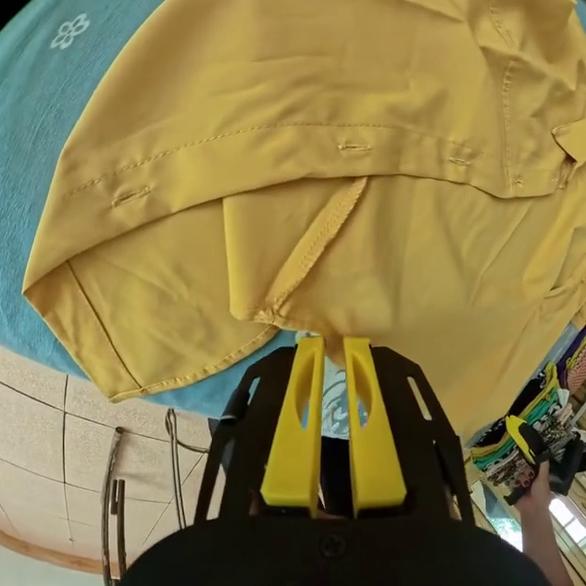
**Question:** Quick one: depth of the spot at pixel (260, 273) in millimetres?
**Answer:** 134 millimeters.

**Question:** how about the spot at pixel (366, 168), is it farther than 70 millimeters from the camera
(yes/no)
**Answer:** Yes.

**Question:** How far is the spot at pixel (417, 156) from where the picture was taken in millimetres?
**Answer:** 133 millimeters.

**Question:** Tell me the distance from the viewpoint to the spot at pixel (216, 536). Answer in millimetres.
**Answer:** 40 millimeters.

**Question:** Distance from camera: which is greater, the spot at pixel (539, 278) or the spot at pixel (138, 314)?
**Answer:** The spot at pixel (539, 278).

**Question:** Give me the depth of the spot at pixel (160, 155). Answer in millimetres.
**Answer:** 102 millimeters.

**Question:** Roughly how far is the spot at pixel (417, 156) from the spot at pixel (539, 278) in the actual scene in millimetres?
**Answer:** 239 millimeters.

